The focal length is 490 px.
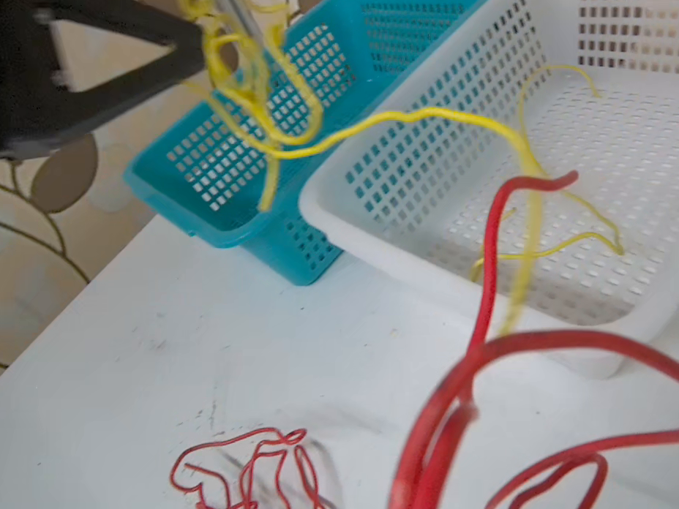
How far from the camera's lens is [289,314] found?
1.484 ft

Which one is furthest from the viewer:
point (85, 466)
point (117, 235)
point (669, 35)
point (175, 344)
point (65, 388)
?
point (117, 235)

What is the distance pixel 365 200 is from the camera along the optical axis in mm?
395

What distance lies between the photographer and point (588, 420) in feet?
0.897

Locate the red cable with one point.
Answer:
(591,339)

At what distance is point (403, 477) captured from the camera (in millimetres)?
79

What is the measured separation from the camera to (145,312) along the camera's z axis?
0.558 meters

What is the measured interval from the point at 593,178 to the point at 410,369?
209 millimetres

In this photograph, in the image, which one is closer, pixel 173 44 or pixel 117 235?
pixel 173 44

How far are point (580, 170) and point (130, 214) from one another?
0.612 meters

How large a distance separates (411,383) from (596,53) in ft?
1.131

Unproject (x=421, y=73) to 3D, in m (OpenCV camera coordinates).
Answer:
(0.071, -0.140, 0.406)

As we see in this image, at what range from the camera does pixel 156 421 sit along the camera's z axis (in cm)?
44.6

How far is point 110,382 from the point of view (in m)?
0.509

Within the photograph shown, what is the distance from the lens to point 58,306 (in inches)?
27.93

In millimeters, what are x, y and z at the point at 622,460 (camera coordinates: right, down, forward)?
(158, 108, 252)

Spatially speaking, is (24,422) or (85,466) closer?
(85,466)
